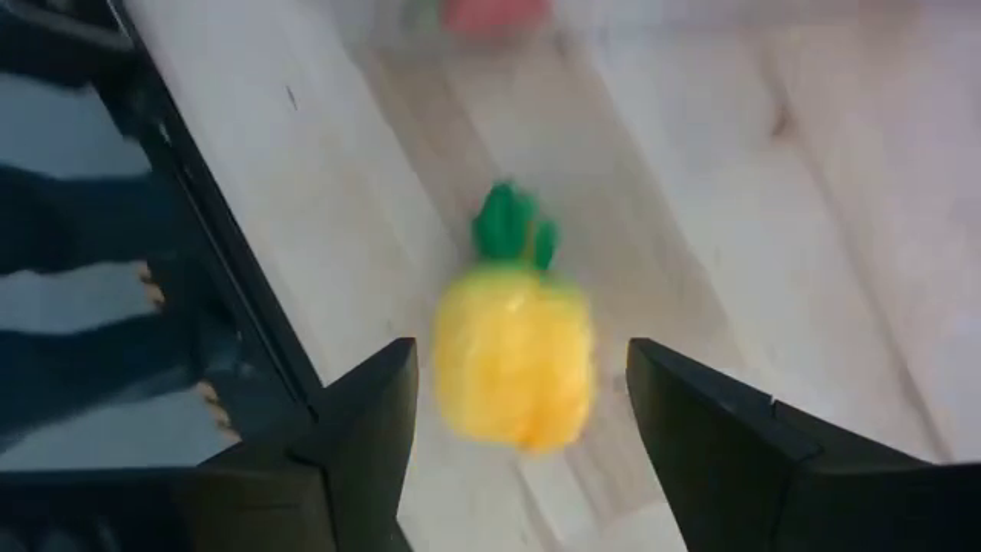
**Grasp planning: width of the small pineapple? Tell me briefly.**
Probably around 1.7 inches.

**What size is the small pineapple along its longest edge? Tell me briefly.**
3.1 inches or so.

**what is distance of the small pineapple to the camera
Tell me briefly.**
About 5.3 inches from the camera.

